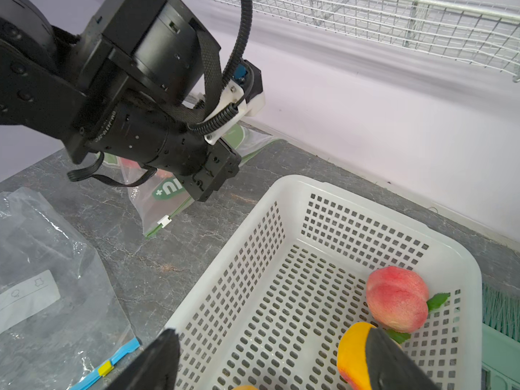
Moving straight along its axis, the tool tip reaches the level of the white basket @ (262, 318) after 0.176 metres.
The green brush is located 0.419 metres from the end effector's fingertips.
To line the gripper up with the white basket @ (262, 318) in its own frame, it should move 0.013 metres to the left and 0.195 metres down.
